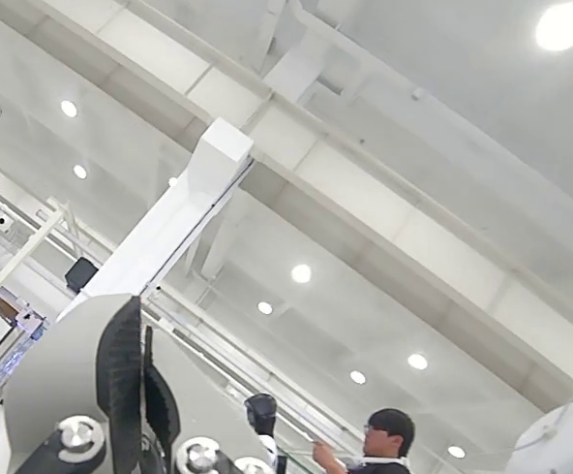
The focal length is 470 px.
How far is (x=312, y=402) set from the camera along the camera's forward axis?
6.38 metres

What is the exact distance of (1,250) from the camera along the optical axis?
5581 mm

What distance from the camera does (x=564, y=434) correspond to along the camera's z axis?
47.3 centimetres

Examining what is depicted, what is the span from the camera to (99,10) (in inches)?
167.50
